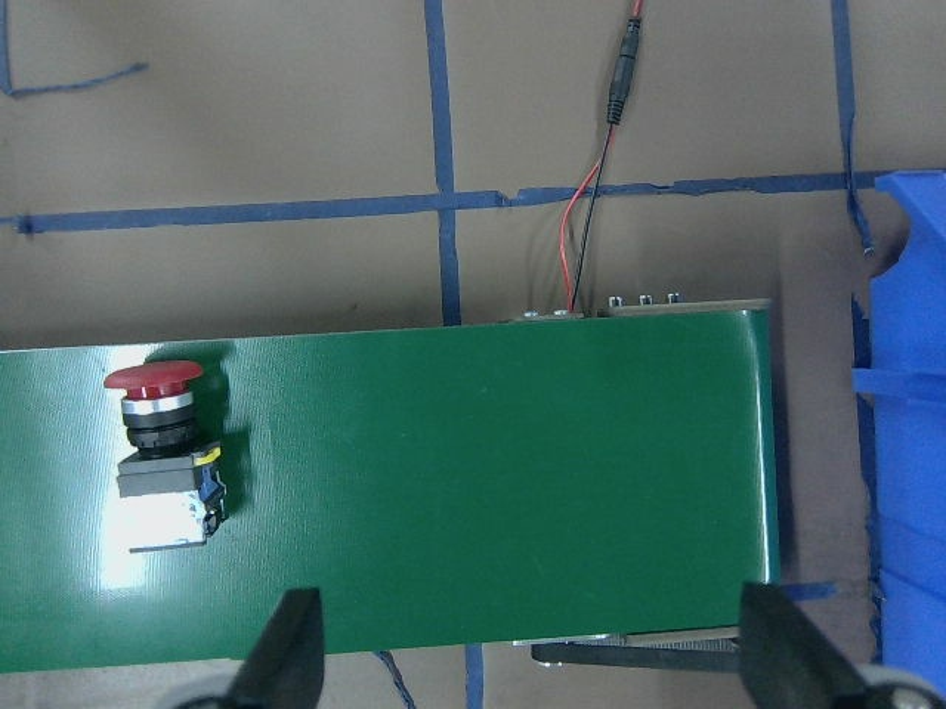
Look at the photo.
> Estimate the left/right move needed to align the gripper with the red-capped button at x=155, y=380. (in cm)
15.4 cm to the left
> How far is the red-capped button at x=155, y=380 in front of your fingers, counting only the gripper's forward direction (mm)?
147 mm
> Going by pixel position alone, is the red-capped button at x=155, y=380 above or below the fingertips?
above
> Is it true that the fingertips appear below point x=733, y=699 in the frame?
no
